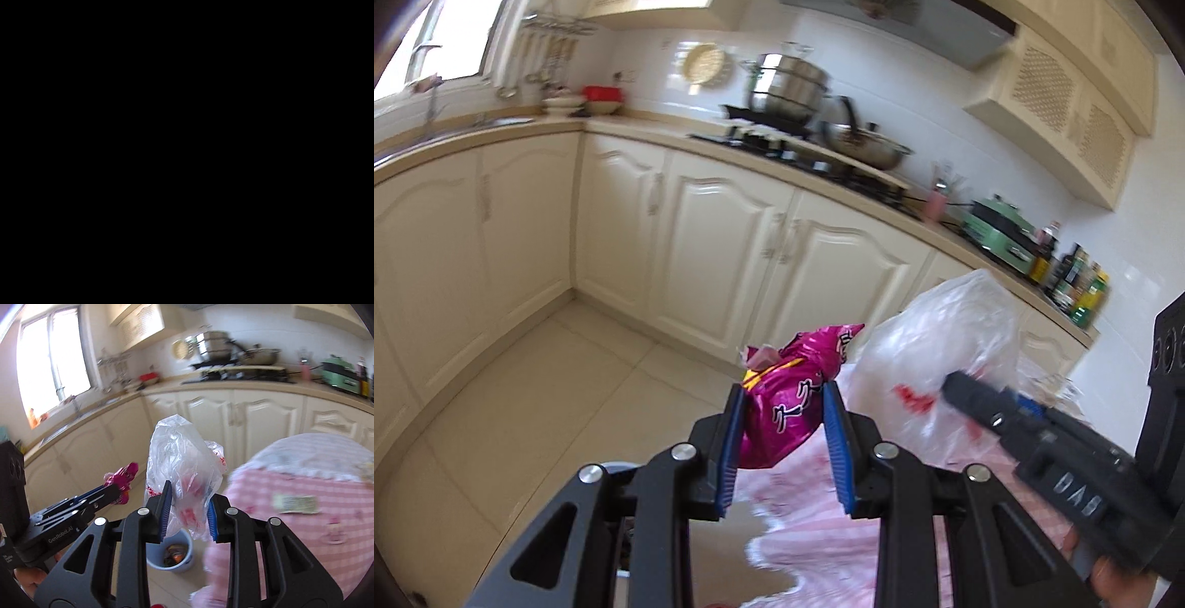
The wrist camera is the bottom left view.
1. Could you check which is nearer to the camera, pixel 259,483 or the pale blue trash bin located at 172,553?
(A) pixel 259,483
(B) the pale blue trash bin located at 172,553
A
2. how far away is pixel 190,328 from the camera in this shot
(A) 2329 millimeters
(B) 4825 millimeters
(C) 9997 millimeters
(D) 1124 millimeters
D
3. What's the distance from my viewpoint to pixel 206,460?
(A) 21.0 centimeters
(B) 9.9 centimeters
B
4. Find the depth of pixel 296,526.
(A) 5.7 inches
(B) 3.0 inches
A
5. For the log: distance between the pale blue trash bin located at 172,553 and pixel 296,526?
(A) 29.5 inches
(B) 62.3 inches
A
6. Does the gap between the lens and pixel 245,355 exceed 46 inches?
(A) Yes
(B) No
B
